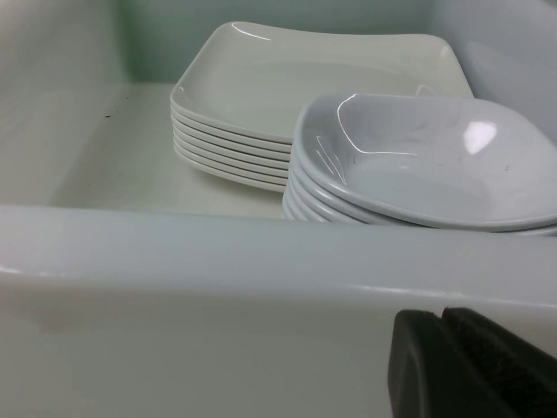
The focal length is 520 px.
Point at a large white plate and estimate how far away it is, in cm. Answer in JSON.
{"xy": [261, 70], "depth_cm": 51.3}
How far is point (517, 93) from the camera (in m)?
0.382
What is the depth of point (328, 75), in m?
0.509
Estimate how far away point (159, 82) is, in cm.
61.7
